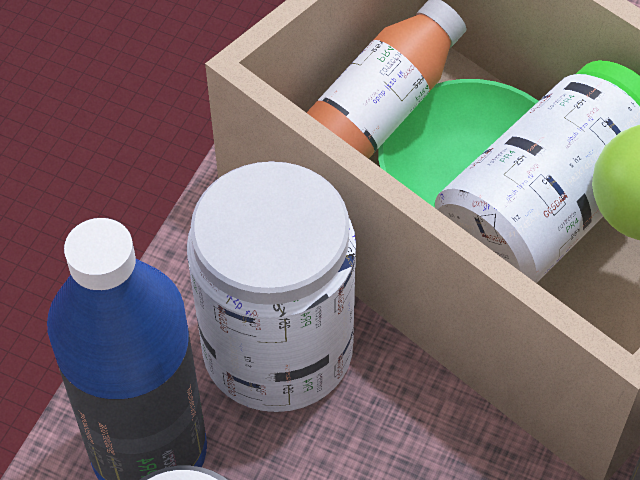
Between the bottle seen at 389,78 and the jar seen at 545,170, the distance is 0.123 m.
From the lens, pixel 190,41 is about 2.031 m away.
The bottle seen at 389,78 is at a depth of 0.849 m.
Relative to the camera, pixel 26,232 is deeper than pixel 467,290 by 1.103 m.
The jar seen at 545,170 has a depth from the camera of 0.778 m.
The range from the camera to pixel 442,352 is 0.821 m.
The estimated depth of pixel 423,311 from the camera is 0.804 m.
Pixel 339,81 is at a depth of 0.859 m.
